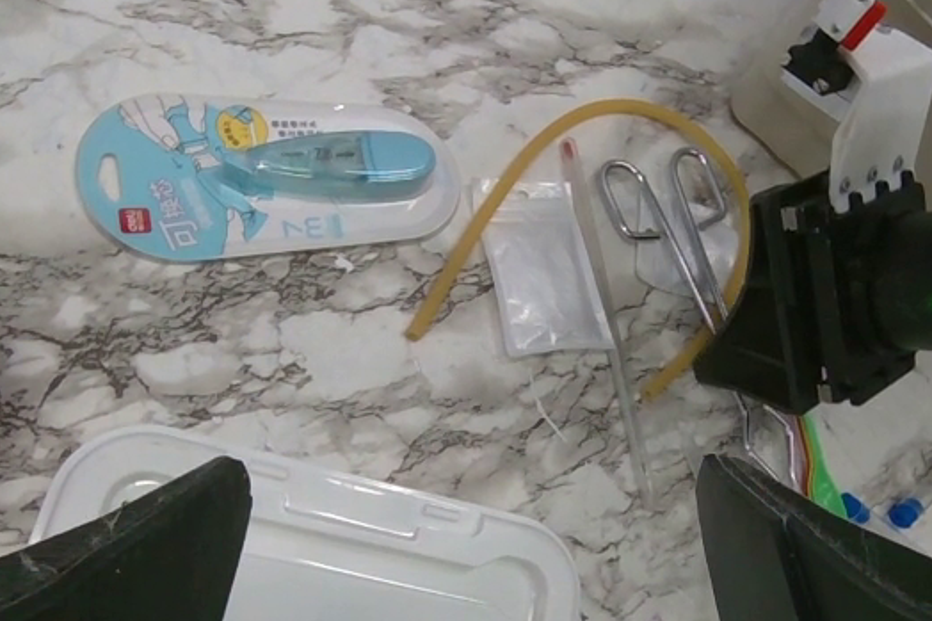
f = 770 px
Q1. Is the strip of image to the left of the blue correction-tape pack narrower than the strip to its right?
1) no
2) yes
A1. 2

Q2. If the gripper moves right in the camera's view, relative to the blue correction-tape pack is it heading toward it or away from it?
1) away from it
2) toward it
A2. 1

